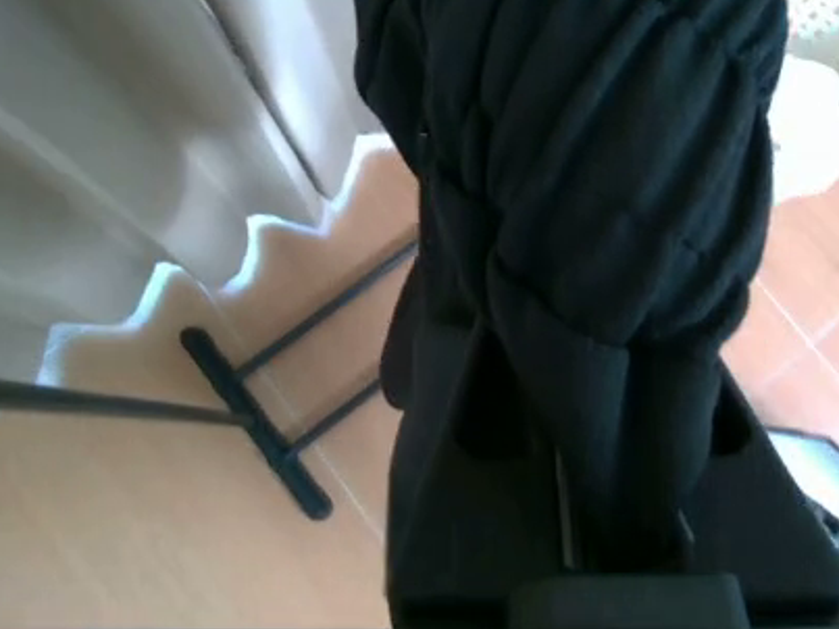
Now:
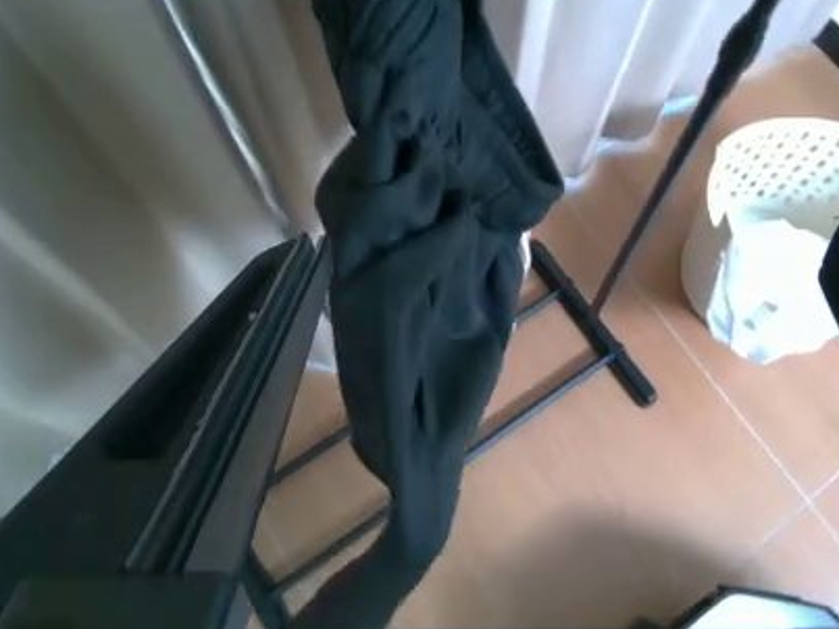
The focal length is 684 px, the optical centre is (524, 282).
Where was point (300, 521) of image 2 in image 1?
[311, 389]
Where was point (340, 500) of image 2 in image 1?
[348, 367]
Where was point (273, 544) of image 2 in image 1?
[287, 412]
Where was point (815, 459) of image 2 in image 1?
[818, 303]
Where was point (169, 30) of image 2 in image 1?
out of view
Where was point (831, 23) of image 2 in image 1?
out of view
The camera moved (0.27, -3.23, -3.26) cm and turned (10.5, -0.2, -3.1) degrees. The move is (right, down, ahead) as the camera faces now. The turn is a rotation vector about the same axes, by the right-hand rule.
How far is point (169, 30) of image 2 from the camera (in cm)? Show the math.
Same point in image 1: out of view, so can't triangulate
Estimated depth ~ 61.2 cm
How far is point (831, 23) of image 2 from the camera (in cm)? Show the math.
Same point in image 1: out of view, so can't triangulate
Estimated depth ~ 173.7 cm
